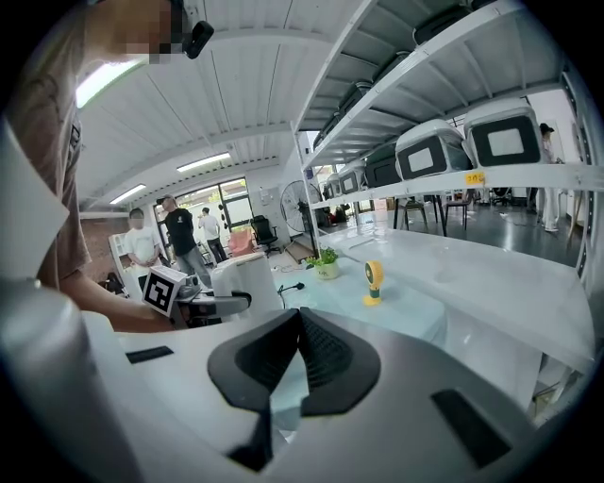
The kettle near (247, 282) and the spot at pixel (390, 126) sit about 121cm from each other.
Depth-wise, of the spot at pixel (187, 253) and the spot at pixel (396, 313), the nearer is the spot at pixel (396, 313).
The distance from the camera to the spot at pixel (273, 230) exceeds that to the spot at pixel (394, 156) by 361cm.
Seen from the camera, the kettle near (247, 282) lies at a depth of 32cm.
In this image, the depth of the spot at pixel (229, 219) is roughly 403cm.
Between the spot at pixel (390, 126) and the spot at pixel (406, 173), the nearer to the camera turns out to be the spot at pixel (406, 173).
